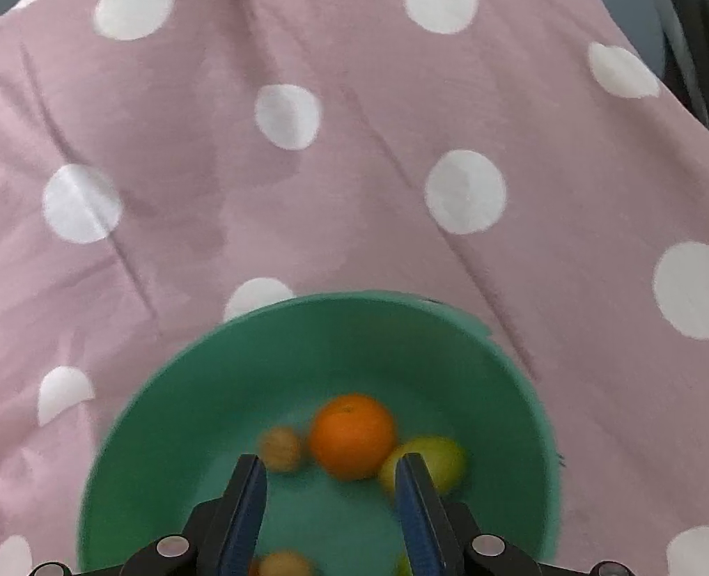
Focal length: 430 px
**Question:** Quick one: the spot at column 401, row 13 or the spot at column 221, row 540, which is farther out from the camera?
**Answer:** the spot at column 401, row 13

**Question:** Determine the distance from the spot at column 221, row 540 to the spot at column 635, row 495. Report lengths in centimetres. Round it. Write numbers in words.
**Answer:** twenty-three centimetres

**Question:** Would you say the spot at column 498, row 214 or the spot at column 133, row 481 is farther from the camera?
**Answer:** the spot at column 498, row 214

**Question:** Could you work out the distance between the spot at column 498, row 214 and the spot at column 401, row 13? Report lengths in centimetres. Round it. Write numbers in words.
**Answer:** twenty-one centimetres

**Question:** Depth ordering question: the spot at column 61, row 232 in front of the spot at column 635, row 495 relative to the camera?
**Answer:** no

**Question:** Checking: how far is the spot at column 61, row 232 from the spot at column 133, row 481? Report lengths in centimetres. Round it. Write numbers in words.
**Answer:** twenty-two centimetres

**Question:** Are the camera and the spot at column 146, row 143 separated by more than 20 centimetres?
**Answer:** yes

